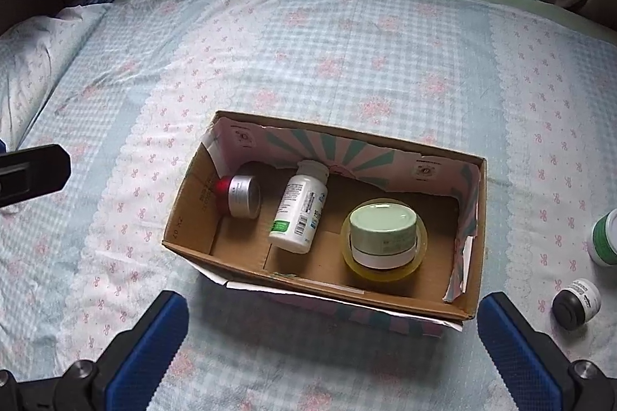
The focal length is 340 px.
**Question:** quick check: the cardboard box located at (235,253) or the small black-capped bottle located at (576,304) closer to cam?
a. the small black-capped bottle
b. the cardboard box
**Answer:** a

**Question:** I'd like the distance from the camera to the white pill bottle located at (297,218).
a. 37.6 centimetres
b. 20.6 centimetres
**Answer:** a

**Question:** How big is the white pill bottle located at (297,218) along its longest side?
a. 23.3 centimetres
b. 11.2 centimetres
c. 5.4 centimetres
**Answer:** b

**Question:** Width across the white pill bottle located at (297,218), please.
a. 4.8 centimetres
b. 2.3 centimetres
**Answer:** a

